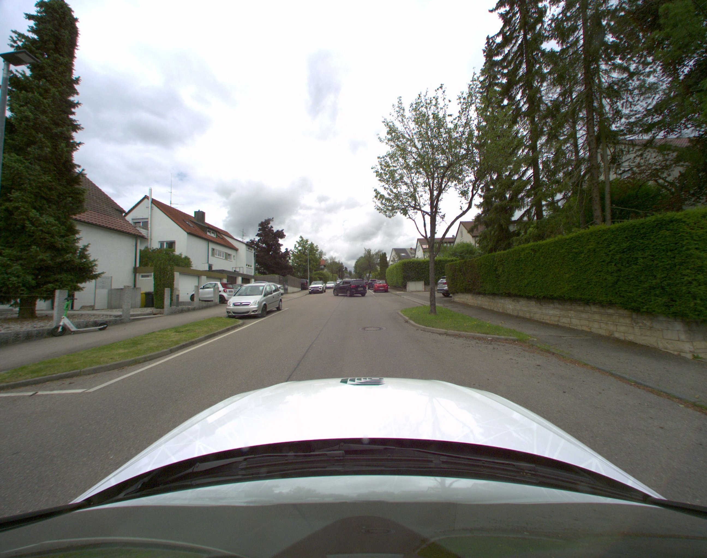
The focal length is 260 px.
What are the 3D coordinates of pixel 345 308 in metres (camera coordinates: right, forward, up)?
(-0.67, 14.21, -1.67)

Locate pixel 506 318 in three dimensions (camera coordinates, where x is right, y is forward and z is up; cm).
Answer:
(508, 909, -141)

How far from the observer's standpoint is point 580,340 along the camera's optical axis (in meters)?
5.87

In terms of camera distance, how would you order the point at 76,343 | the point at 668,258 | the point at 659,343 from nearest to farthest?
the point at 668,258 → the point at 659,343 → the point at 76,343

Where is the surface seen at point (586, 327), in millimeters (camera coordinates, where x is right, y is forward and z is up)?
(5842, 6765, -1253)

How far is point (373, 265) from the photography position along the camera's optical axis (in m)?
66.0

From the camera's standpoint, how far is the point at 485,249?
14458 mm

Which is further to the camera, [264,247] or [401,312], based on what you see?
[264,247]

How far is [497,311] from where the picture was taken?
35.7 feet

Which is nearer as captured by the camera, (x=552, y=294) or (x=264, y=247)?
(x=552, y=294)

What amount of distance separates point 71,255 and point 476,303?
16444mm

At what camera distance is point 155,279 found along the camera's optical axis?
15.1 m

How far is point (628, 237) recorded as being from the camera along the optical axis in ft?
17.3

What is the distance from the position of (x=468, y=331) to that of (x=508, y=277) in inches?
144

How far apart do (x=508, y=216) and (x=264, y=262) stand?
41.2 metres

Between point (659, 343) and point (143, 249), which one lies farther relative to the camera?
point (143, 249)

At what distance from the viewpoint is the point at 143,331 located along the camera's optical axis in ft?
28.9

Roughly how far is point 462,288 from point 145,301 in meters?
19.7

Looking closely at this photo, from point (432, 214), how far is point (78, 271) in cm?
1376

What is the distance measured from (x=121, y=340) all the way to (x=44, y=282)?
15.9ft

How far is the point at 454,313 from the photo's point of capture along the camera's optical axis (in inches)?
405

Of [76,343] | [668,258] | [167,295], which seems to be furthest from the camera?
[167,295]

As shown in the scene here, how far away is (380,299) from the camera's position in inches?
808
